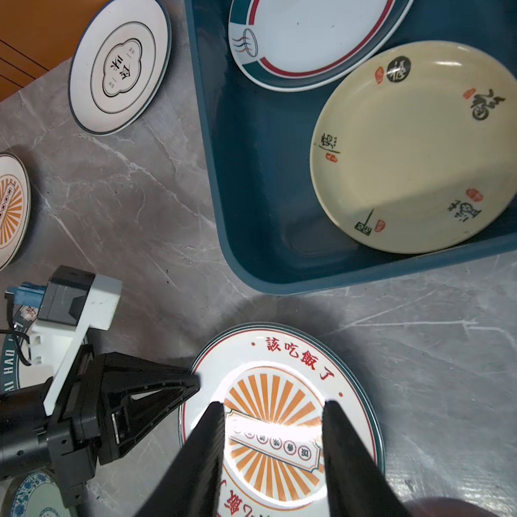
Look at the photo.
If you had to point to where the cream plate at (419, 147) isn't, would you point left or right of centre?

left

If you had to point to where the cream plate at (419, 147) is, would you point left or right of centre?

right

